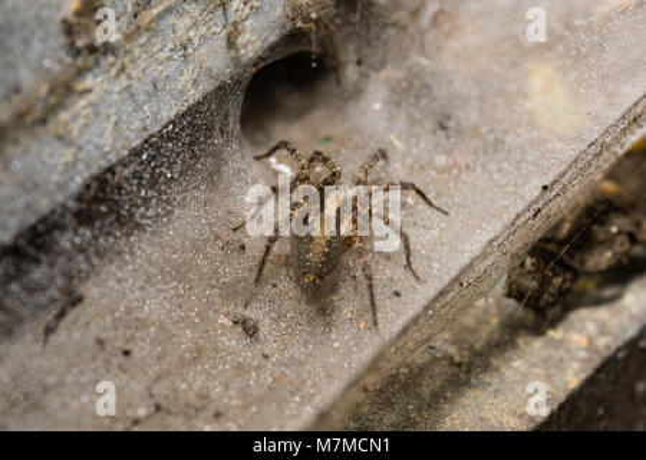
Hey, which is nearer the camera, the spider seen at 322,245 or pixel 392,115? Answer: spider seen at 322,245
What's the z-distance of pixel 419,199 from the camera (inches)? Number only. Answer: 6.3
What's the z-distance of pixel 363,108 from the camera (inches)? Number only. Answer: 6.8
